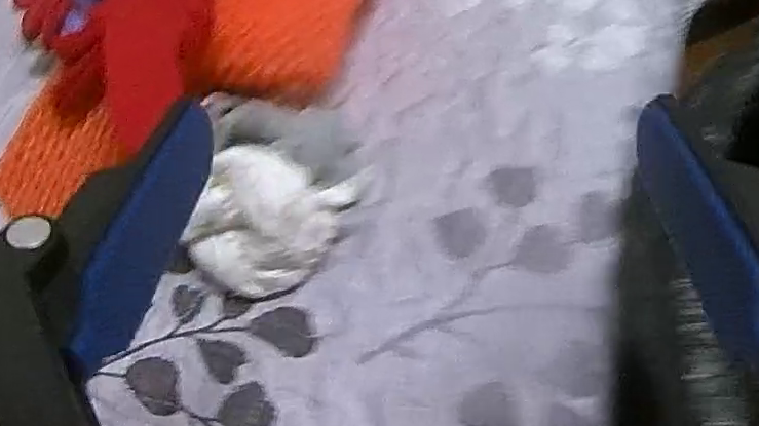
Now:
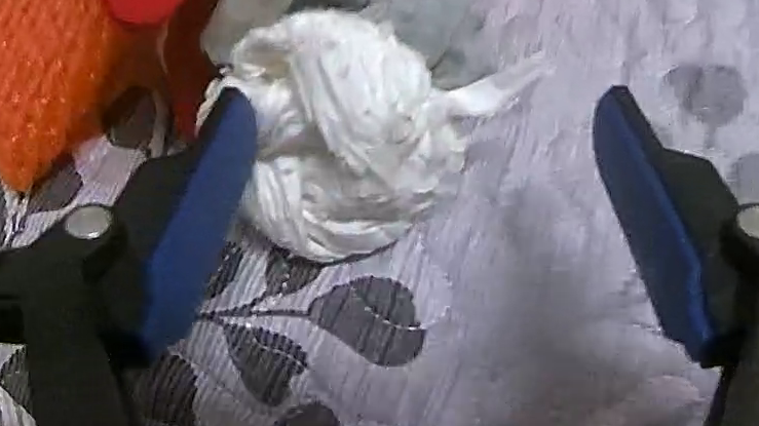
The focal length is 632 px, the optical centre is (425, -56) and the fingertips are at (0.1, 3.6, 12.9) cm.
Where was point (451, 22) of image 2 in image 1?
[326, 149]
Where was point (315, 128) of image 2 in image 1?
[244, 212]
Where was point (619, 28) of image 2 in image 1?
[456, 145]
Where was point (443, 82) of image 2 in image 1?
[320, 185]
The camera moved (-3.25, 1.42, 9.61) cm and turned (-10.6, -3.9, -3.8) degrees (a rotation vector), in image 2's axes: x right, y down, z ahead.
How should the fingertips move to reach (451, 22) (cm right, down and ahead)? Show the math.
Match in image 1: (326, 149)
Lens distortion: too large to triangulate
Depth ≈ 16.1 cm
Right of the camera = (x - centre x) · depth / focal length = (451 - 425) · 16.1 / 632 = 0.7 cm
Down from the camera = (y - centre y) · depth / focal length = (22 - (-56)) · 16.1 / 632 = 2.0 cm
From the fingertips = (right, down, depth) - fingertips = (0.7, 2.0, 16.1) - (0.1, 3.6, 12.9) = (0.6, -1.6, 3.2) cm
Between the fingers? no
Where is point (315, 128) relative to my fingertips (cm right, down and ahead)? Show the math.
Match in image 1: (244, 212)
Lens distortion: too large to triangulate
Depth ≈ 11.8 cm
Right of the camera ≈ -2.1 cm
Down from the camera ≈ 3.6 cm
From the fingertips = (right, down, depth) - fingertips = (-2.1, 3.6, 11.8) - (0.1, 3.6, 12.9) = (-2.2, 0.0, -1.1) cm
Between the fingers? maybe
